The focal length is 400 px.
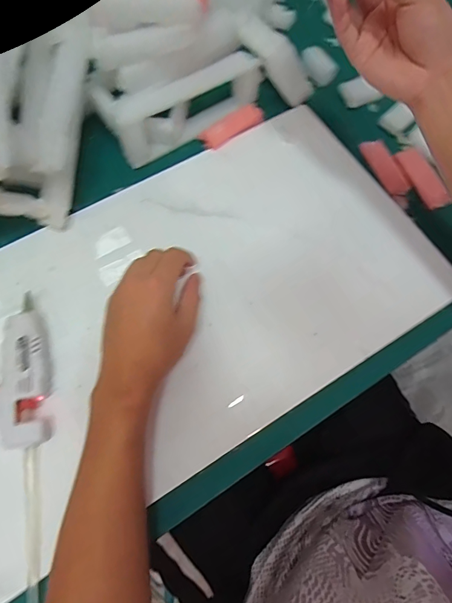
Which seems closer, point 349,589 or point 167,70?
point 349,589

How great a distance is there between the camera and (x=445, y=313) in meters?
0.421

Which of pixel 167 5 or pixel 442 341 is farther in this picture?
pixel 442 341

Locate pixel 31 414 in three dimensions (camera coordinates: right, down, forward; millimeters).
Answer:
(-171, 99, 352)

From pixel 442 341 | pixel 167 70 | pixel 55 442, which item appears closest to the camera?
pixel 55 442

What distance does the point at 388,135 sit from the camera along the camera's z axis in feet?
1.650

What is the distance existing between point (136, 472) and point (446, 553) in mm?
263

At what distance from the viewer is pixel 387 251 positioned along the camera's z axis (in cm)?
43.7

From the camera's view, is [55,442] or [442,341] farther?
[442,341]

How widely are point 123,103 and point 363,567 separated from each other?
0.506m

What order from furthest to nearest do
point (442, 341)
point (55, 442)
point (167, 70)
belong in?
point (442, 341)
point (167, 70)
point (55, 442)

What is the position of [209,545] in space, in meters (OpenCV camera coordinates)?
(-0.019, 0.281, 0.462)

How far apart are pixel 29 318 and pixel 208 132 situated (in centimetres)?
29.2

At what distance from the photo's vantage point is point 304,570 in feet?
1.155

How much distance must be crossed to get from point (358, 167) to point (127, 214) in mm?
272

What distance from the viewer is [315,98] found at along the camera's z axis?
536 millimetres

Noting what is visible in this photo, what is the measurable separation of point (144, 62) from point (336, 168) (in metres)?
0.243

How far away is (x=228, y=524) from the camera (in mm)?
466

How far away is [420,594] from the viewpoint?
24.8 centimetres

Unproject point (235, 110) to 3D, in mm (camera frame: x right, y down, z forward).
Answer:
(12, -235, 496)

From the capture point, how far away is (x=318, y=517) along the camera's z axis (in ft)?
1.408

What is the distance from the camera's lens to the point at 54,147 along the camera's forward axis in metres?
0.384

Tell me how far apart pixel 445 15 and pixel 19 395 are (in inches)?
17.78
